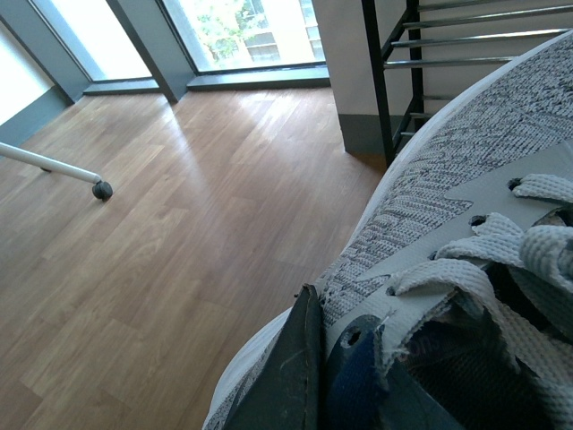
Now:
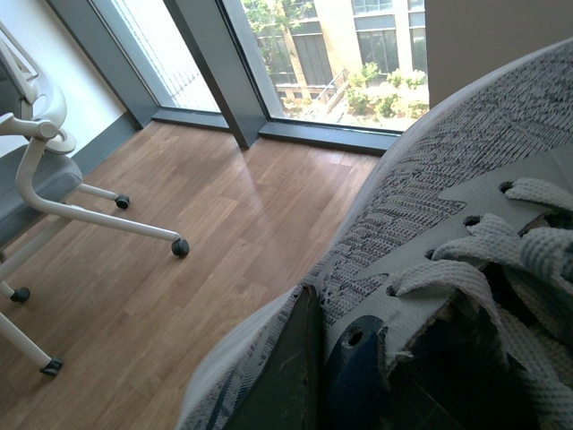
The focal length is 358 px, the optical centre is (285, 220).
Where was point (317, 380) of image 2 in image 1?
on the gripper
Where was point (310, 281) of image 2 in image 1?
on the gripper
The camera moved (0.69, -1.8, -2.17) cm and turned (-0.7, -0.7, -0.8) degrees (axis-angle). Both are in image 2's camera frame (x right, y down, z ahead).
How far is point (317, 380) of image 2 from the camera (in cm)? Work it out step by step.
Match in image 1: it moves with the camera, so can't triangulate
Estimated depth ≈ 6.8 cm
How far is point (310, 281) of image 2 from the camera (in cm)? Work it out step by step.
Match in image 1: it moves with the camera, so can't triangulate
Estimated depth ≈ 10.3 cm
